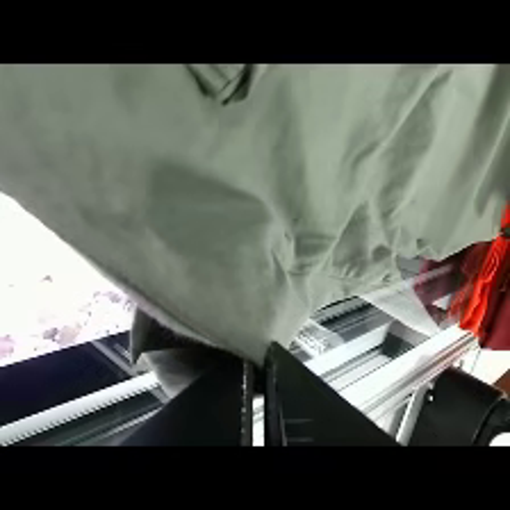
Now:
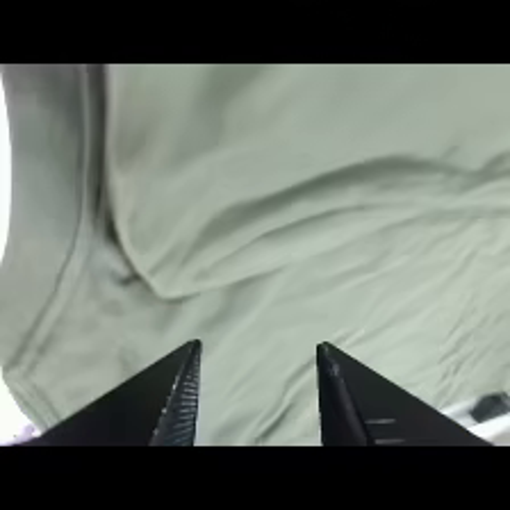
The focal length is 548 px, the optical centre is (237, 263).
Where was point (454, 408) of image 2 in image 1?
[363, 348]
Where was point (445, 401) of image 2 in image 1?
[352, 339]
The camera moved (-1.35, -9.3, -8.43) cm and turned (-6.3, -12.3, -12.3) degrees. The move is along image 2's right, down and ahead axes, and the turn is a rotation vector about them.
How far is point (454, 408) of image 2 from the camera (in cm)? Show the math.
Match in image 1: (363, 348)
Lens distortion: small
Corrected for the turn = (363, 348) rotated by (6.3, 12.3, 12.3) degrees = (475, 331)
Shift in y = 331 - 408 = -77 px
Pixels from centre = 331 - 263 = 68 px
Depth = (focal length · move down - pixels from centre · move ahead) / shift = (548 · (-9.3) - 68 · (-8.43)) / (-77) = (-5096.4 - (-573.24)) / (-77) = -4523.16 / (-77) = 58.7 cm
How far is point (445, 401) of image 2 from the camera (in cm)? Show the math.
Match in image 1: (352, 339)
Lens distortion: small
Corrected for the turn = (352, 339) rotated by (6.3, 12.3, 12.3) degrees = (466, 319)
Shift in y = 319 - 401 = -82 px
Pixels from centre = 319 - 263 = 56 px
Depth = (focal length · move down - pixels from centre · move ahead) / shift = (548 · (-9.3) - 56 · (-8.43)) / (-82) = (-5096.4 - (-472.08)) / (-82) = -4624.32 / (-82) = 56.4 cm
